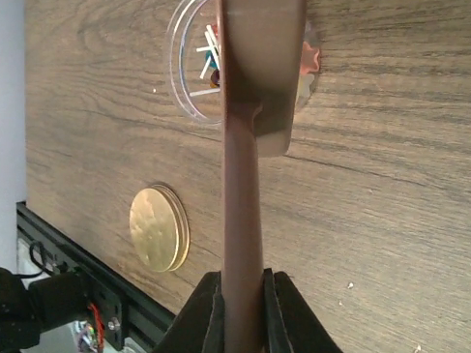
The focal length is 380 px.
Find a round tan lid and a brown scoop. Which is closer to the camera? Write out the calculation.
Round tan lid: at (158, 226), depth ~ 36.0 cm
Brown scoop: at (260, 23), depth ~ 10.0 cm
Compare the depths: 10.0 < 36.0
Closer: brown scoop
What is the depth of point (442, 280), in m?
0.199
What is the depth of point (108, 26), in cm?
42.3
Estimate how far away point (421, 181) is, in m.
0.203
